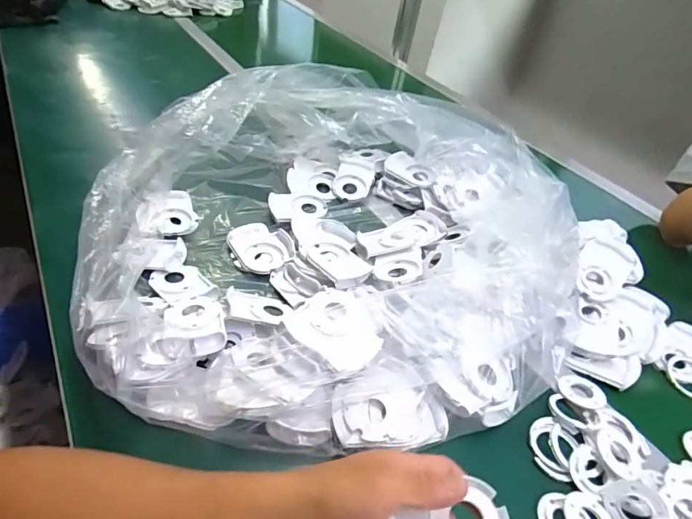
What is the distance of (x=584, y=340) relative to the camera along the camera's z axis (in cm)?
52.4

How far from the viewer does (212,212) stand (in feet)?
2.089

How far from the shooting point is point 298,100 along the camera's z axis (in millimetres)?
764

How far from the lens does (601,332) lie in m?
0.535

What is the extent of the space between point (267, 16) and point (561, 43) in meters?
1.195

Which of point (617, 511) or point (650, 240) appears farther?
point (650, 240)

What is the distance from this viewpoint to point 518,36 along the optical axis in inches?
72.42

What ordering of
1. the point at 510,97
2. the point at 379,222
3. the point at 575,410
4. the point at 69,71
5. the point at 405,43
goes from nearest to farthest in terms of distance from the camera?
the point at 575,410
the point at 379,222
the point at 69,71
the point at 405,43
the point at 510,97

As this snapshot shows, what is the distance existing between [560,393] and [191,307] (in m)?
0.398

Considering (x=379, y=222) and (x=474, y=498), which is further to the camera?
(x=379, y=222)

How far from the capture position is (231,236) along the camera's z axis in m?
0.580

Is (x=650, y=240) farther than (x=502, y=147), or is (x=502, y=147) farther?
(x=650, y=240)

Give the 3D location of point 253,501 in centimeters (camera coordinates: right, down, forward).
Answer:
(-6.4, 16.7, 30.4)

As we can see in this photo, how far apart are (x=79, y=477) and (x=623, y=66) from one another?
2148 millimetres

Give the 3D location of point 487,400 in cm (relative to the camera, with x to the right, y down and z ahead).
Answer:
(13.2, 13.3, 43.2)

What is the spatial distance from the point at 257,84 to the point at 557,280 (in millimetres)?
540

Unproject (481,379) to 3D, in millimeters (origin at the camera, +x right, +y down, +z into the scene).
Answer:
(129, 116, 441)

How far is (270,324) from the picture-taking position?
0.469 meters

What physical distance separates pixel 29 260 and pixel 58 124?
62.3 centimetres

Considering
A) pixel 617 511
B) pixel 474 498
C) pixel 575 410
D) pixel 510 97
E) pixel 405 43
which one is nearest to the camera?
pixel 474 498

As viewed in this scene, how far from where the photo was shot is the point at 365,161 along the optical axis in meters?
0.741

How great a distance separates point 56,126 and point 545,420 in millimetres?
880

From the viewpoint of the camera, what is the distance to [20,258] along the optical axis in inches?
47.14
